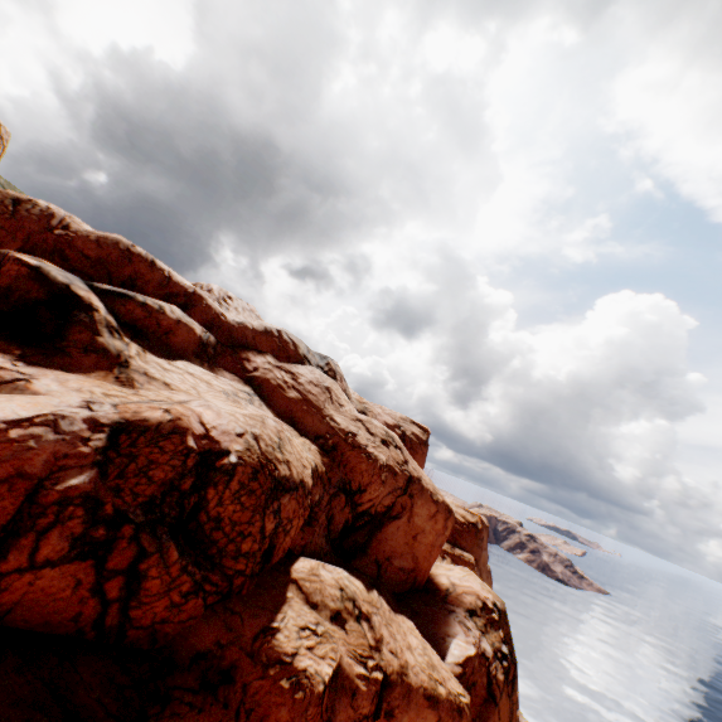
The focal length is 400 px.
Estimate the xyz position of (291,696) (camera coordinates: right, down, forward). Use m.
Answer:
(-2.76, 13.32, 15.63)

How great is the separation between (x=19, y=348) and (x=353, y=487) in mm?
21362

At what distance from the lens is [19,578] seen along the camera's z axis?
42.2 ft

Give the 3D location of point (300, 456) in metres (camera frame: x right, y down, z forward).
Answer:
(-3.62, 5.75, 23.78)

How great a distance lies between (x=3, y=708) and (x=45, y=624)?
3.35 m

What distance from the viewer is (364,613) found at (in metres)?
21.4

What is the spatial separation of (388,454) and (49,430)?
23385 mm

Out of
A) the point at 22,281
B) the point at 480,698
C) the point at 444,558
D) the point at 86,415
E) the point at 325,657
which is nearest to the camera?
the point at 86,415

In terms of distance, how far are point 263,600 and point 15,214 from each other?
2883 centimetres

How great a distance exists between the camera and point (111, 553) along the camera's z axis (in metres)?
14.2

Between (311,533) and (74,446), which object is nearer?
(74,446)

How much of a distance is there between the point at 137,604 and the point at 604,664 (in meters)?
91.7

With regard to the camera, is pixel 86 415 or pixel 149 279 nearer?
pixel 86 415

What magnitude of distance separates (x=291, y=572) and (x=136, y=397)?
11.9 m

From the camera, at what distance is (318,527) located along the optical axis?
84.5ft

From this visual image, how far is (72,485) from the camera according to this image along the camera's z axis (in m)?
14.0

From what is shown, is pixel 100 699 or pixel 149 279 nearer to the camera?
pixel 100 699

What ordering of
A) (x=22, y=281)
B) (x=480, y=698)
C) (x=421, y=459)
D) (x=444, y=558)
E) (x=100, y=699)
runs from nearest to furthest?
(x=100, y=699) → (x=22, y=281) → (x=480, y=698) → (x=421, y=459) → (x=444, y=558)

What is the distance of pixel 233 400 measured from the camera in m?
24.4

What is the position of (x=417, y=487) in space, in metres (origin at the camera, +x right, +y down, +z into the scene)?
(4.85, 10.95, 34.58)

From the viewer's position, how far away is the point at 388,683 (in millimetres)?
19613

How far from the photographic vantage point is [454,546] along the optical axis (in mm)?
51057

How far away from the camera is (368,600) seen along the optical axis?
2267 cm
